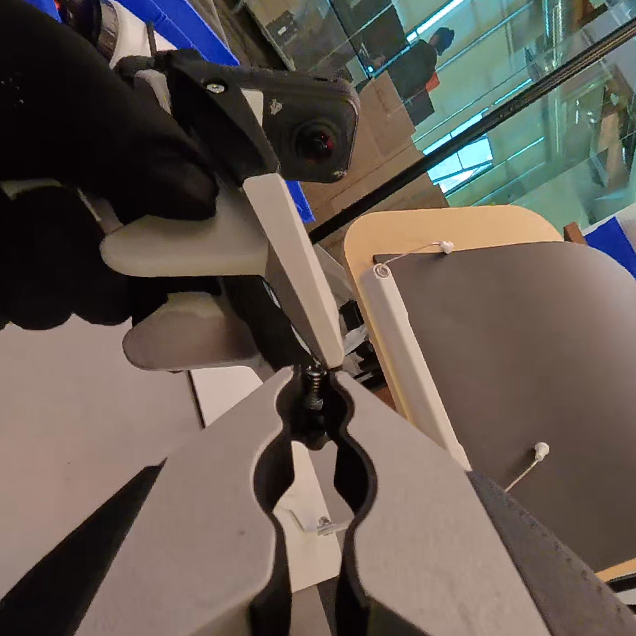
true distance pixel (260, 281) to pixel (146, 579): 13.7 cm.
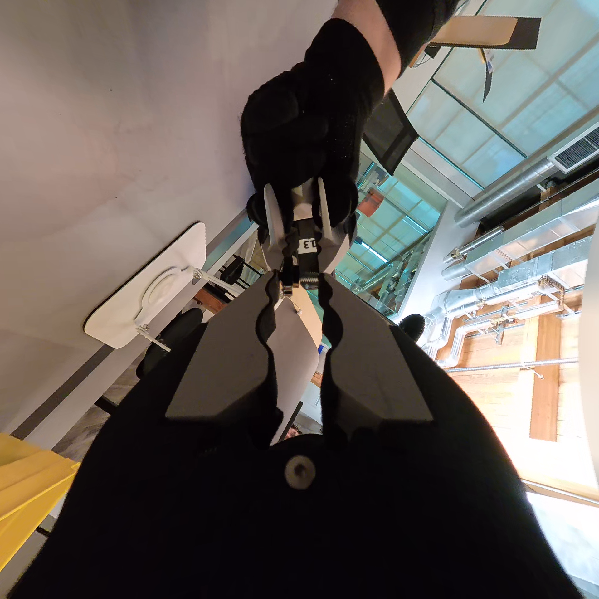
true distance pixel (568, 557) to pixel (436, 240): 410.8 cm.
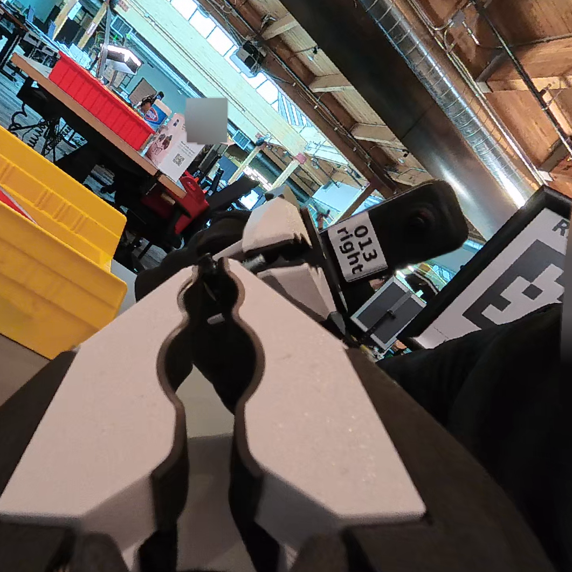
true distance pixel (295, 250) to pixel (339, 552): 14.0 cm.
